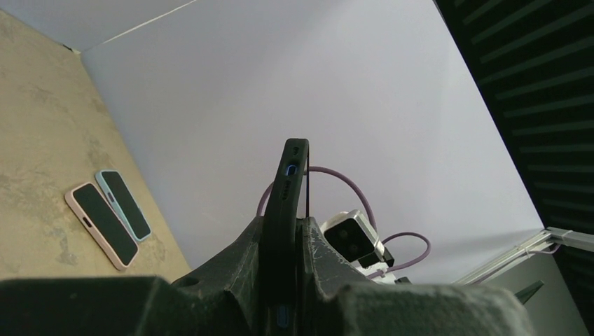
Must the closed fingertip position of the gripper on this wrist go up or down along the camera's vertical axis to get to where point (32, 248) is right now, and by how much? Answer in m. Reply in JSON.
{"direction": "down", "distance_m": 0.067}

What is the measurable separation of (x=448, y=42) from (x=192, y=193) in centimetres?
82.8

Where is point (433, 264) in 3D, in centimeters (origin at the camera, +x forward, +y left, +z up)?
(84.8, -37.5, -26.4)

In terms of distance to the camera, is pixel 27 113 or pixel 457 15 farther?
pixel 457 15

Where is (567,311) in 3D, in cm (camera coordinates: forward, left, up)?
(238.6, -212.2, -112.6)

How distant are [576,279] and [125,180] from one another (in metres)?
3.255

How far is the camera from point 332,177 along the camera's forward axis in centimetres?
81.8

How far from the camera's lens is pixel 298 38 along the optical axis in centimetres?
81.5

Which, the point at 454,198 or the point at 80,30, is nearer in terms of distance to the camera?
the point at 80,30

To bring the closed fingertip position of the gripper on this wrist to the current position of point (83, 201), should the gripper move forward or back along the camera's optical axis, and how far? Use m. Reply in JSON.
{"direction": "forward", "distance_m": 0.315}

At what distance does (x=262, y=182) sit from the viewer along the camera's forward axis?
80.5cm

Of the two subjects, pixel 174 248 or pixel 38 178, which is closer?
pixel 38 178

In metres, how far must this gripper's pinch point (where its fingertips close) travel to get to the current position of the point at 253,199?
0.667

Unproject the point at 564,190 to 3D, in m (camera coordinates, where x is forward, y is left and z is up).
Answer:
(2.404, -2.123, -0.155)

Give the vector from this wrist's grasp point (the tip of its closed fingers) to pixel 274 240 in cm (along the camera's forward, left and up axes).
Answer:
(-4.5, 0.2, 0.1)

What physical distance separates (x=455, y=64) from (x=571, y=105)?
1851mm

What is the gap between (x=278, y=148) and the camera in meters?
0.809

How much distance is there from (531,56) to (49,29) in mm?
2711

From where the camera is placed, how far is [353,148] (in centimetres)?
82.7

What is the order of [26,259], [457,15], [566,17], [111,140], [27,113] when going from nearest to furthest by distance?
1. [26,259]
2. [27,113]
3. [111,140]
4. [566,17]
5. [457,15]

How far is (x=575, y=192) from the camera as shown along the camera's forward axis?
2.329m

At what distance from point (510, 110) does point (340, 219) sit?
2870 mm

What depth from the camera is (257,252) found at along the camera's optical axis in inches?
3.85

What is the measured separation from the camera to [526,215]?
87.5 centimetres

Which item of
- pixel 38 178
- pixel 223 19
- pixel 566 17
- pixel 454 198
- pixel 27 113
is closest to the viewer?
pixel 38 178

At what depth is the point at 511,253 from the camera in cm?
86.3

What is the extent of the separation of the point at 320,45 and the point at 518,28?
2.112 metres
